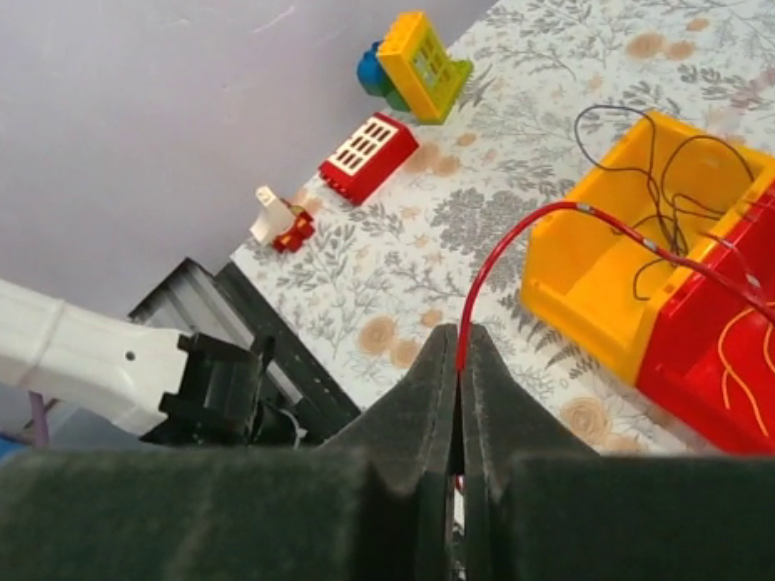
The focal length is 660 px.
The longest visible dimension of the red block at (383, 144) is 3.9 in.
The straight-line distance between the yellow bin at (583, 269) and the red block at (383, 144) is 11.2 in.
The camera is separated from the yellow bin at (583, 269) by 21.5 in.
